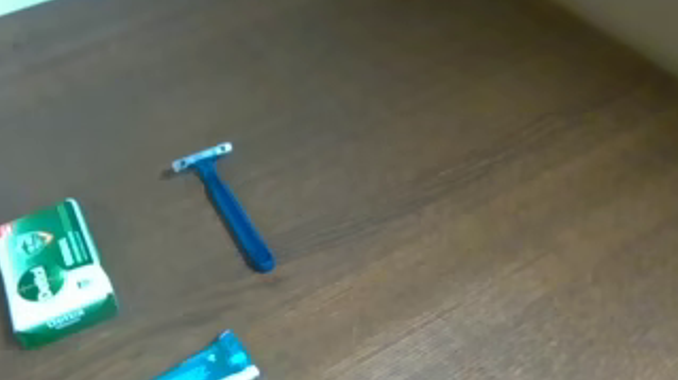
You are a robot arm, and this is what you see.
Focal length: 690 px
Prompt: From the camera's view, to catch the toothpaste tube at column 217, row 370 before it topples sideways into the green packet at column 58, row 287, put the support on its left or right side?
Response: Left

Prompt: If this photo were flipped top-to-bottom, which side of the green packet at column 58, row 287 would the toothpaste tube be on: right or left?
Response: Right

